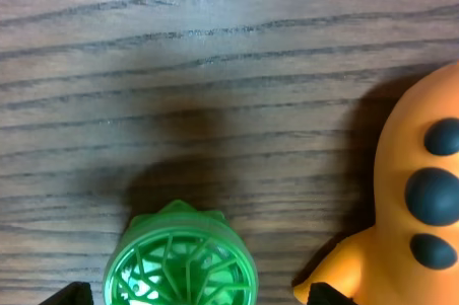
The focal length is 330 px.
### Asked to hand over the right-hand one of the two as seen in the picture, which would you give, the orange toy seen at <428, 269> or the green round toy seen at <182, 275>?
the orange toy

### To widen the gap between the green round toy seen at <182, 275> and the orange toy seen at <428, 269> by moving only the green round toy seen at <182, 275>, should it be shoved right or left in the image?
left

